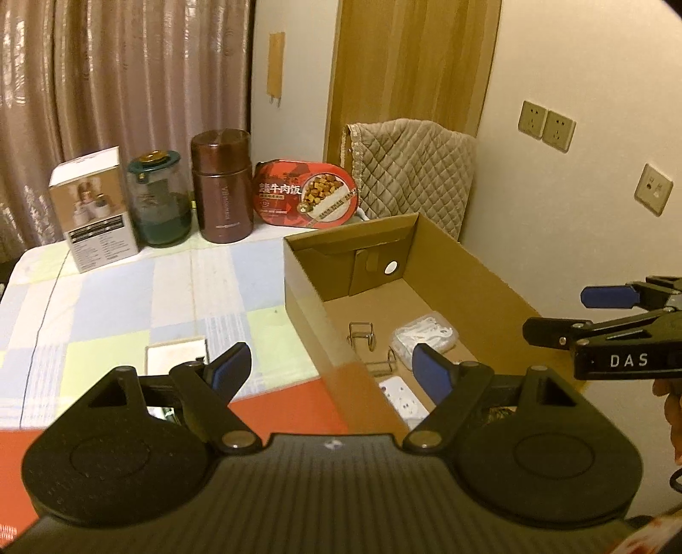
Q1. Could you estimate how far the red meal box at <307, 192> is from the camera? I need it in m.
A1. Estimated at 0.596 metres.

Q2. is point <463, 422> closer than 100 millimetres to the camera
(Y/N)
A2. Y

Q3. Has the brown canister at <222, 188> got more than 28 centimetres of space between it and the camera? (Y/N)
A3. Y

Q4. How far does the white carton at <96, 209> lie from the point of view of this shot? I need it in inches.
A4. Its depth is about 16.5 inches.

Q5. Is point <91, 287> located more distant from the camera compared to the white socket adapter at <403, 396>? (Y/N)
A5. Y

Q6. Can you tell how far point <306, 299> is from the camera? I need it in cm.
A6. Roughly 33.9 centimetres.

